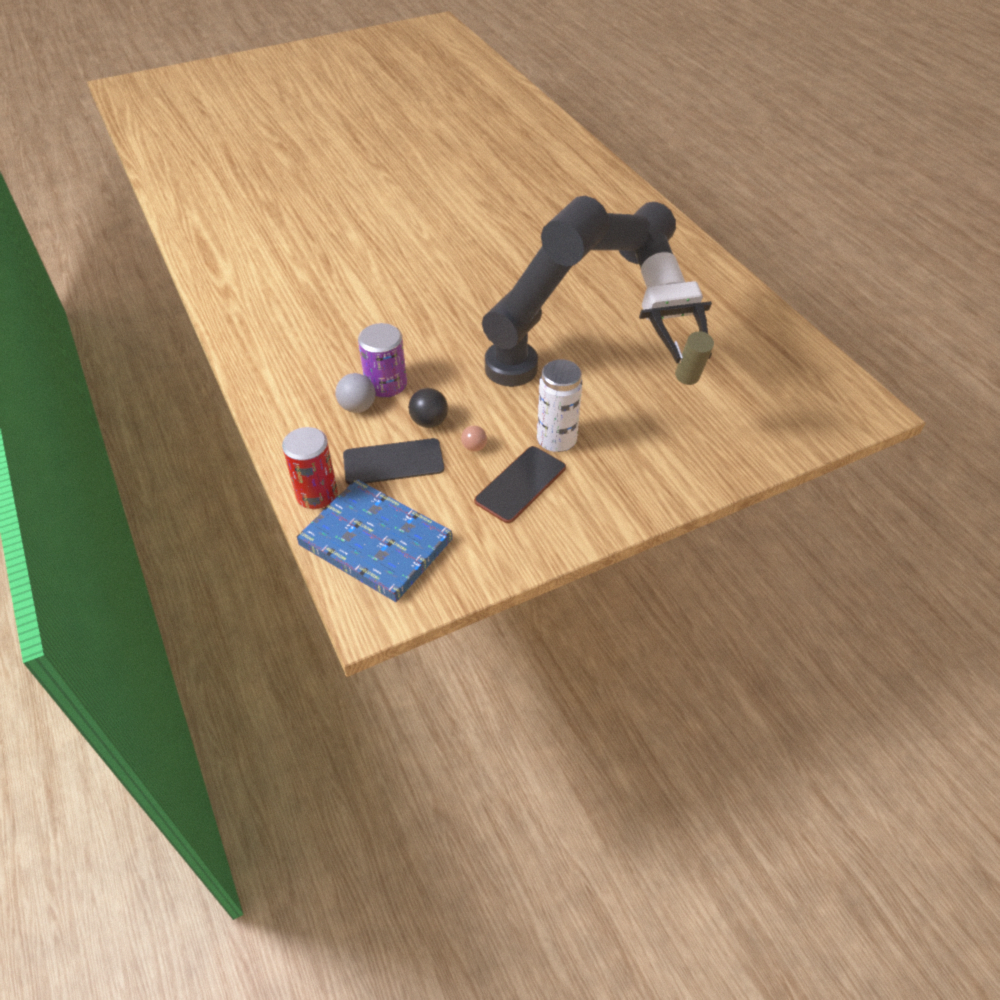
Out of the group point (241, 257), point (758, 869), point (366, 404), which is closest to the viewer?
point (366, 404)

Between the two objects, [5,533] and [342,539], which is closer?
[5,533]

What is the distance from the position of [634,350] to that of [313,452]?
0.651 meters

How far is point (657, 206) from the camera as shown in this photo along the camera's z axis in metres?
1.430

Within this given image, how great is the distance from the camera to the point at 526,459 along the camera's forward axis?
1418 mm

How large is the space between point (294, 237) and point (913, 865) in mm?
1745

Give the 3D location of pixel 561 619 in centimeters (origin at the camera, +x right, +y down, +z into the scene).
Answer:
(14.1, 27.3, 200.0)

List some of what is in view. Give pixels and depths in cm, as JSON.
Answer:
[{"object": "can", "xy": [383, 358], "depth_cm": 145.0}, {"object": "phone", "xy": [520, 484], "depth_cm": 138.3}]

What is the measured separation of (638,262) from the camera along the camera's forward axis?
1424mm

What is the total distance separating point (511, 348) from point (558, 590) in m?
0.753

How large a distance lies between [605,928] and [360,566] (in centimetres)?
84.3

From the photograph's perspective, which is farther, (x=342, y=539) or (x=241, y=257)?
(x=241, y=257)

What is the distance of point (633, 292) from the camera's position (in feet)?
5.642

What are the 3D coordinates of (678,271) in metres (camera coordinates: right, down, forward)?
(0.280, -0.359, 1.373)

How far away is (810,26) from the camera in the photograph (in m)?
4.137

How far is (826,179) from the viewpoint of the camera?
10.647 feet

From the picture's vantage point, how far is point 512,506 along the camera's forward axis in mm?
1353

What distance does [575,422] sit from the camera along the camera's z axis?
1.398m
